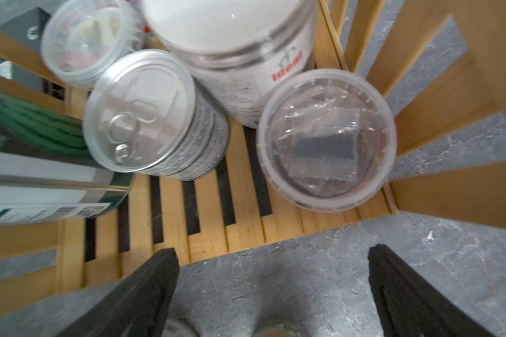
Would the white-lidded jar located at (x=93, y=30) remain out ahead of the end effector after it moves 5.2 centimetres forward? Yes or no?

yes

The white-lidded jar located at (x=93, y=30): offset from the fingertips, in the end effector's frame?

13.8 centimetres to the left, 9.0 centimetres up, 11.6 centimetres forward

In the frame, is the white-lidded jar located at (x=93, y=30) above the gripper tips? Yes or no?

yes

